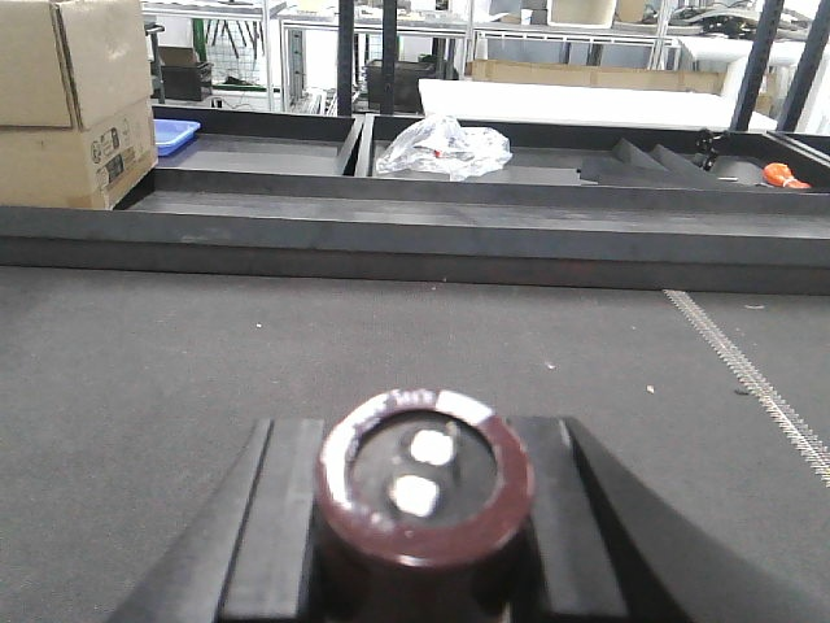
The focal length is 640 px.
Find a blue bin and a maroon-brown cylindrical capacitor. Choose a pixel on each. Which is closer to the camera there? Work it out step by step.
Blue bin: pixel (174, 135), depth: about 158.8 cm
Maroon-brown cylindrical capacitor: pixel (424, 483), depth: about 8.5 cm
Comparison: 8.5 < 158.8
Closer: maroon-brown cylindrical capacitor
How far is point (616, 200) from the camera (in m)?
1.069
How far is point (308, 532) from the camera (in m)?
0.084
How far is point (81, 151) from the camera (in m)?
0.747
